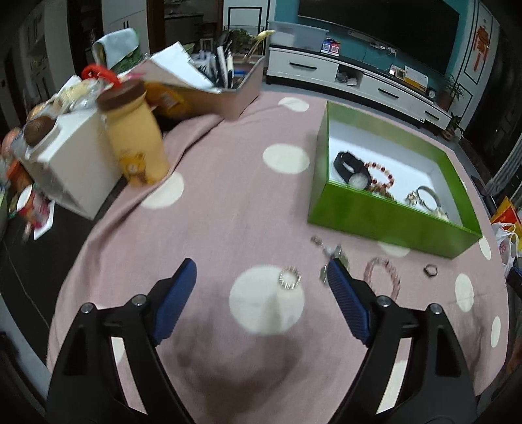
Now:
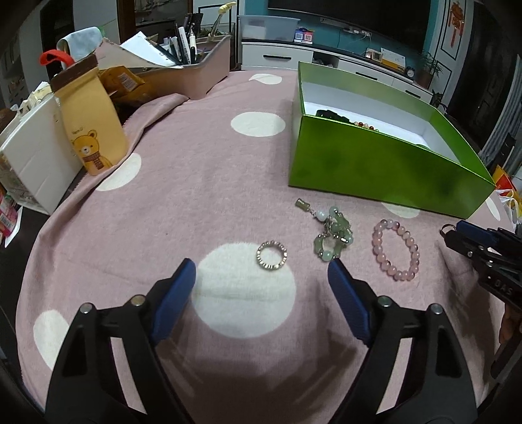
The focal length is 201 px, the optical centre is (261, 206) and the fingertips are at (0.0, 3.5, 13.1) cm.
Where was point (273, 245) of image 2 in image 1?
[291, 271]
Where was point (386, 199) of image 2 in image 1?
[382, 239]
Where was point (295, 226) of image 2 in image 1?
[308, 257]
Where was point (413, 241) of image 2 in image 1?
[397, 276]
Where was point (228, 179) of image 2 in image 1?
[259, 211]
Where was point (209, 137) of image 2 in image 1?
[243, 168]
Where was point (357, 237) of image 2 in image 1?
[353, 269]
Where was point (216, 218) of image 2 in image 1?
[248, 244]
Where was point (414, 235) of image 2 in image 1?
[399, 272]
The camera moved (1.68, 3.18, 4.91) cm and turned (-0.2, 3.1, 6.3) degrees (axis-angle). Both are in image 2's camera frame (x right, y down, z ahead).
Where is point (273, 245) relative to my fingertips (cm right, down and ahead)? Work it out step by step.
In image 1: (291, 271)
Lens distortion: too large to triangulate
Depth ≈ 14.6 cm
Right of the camera = (x - centre x) · depth / focal length = (273 - 261) · 14.6 / 201 = 0.9 cm
Down from the camera = (y - centre y) · depth / focal length = (245 - 206) · 14.6 / 201 = 2.8 cm
Offset = (right, down, depth) - fingertips = (0.9, 2.8, 14.6) - (0.0, 3.5, 13.1) = (0.9, -0.7, 1.5) cm
If I closed now, would that point be between the fingertips? no
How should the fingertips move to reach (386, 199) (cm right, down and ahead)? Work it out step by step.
In image 1: (382, 239)
Lens distortion: too large to triangulate
Depth ≈ 17.3 cm
Right of the camera ≈ 12.5 cm
Down from the camera ≈ -0.7 cm
Offset = (right, down, depth) - fingertips = (12.5, -0.7, 17.3) - (0.0, 3.5, 13.1) = (12.5, -4.2, 4.2) cm
If I closed now, would that point be between the fingertips? no
